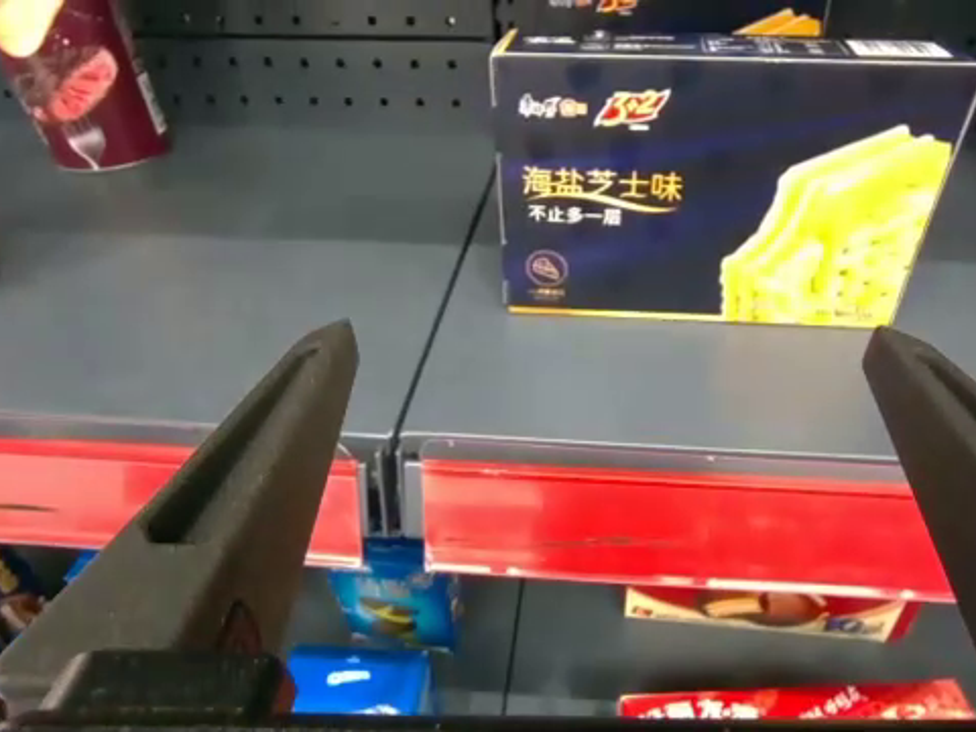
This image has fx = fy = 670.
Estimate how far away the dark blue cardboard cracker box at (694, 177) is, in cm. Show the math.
Real span ≈ 16.7 cm
Edge pixels: (499, 172), (940, 185)
Apparent span = √((940 - 499)² + (185 - 172)²) = 441 px
Depth = focal length × real span / apparent span = 670 × 16.7 / 441 = 25.4 cm
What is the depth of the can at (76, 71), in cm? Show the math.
Real span ≈ 6.7 cm
Edge pixels: (20, 100), (133, 44)
Apparent span = √((133 - 20)² + (100 - 44)²) = 126 px
Depth = focal length × real span / apparent span = 670 × 6.7 / 126 = 35.6 cm
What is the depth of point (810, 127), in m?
0.242
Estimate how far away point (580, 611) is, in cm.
65.1
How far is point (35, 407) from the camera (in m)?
0.243
